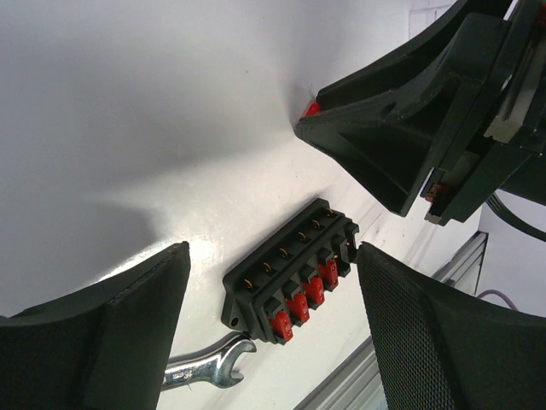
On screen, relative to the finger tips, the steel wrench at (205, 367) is lower.
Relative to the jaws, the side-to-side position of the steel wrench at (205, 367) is 3 centimeters left.
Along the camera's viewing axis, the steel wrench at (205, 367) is 19 centimeters out.
